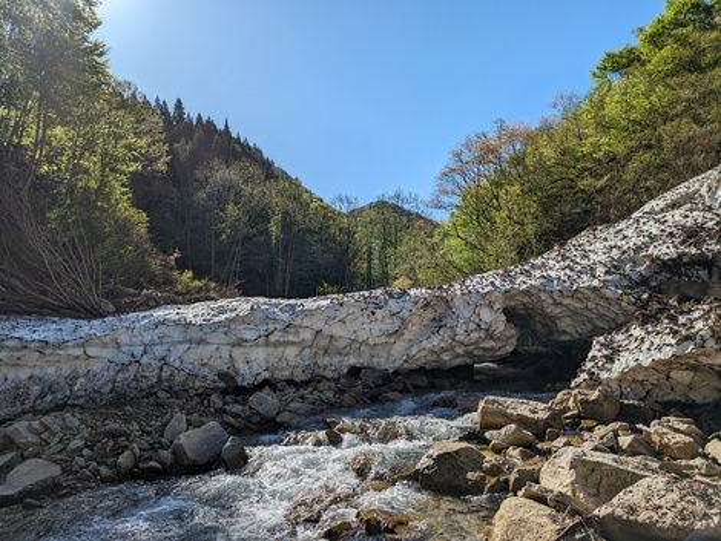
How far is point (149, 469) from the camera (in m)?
7.465
